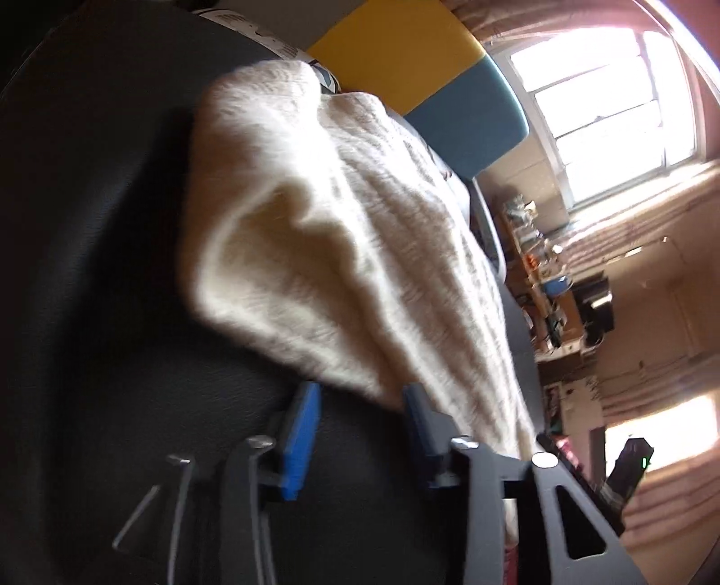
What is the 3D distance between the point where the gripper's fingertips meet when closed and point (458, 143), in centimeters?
99.0

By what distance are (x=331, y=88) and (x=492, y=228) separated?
668mm

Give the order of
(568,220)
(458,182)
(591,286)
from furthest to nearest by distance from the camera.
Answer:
(591,286) > (568,220) > (458,182)

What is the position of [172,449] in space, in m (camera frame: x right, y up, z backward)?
(-0.070, -0.050, -0.078)

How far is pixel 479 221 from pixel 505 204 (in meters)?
0.570

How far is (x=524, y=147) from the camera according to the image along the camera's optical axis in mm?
1002

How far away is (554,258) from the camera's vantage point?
122.5cm

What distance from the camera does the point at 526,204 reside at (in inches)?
48.66

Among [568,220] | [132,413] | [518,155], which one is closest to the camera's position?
[132,413]

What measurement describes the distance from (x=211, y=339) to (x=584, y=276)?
2.567 m

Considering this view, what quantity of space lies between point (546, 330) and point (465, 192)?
1.214 meters

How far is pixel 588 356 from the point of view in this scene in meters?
2.142

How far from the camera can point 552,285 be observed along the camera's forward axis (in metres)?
1.636

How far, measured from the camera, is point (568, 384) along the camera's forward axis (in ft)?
7.144

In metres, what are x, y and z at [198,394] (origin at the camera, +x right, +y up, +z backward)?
(-0.063, -0.031, -0.093)

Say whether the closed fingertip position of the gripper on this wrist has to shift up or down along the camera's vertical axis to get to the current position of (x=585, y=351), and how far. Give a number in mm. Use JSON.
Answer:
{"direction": "down", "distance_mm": 301}

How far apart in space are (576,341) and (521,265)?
1283 mm

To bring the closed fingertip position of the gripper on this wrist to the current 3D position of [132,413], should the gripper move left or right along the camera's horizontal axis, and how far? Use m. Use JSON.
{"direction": "left", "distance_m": 0.084}

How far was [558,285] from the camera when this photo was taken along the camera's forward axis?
164.2 centimetres

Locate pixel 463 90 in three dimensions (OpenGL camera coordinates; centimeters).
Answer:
(34.1, 73.3, -63.1)

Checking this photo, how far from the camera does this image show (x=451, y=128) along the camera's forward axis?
29.51 inches

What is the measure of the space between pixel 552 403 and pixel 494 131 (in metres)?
2.531

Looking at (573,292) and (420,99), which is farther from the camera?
(573,292)

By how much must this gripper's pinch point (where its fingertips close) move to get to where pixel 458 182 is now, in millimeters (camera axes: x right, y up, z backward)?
(339, 489, -690)

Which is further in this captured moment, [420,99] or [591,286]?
[591,286]

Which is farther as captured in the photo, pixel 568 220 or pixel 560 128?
pixel 568 220

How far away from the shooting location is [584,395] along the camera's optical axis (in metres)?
2.041
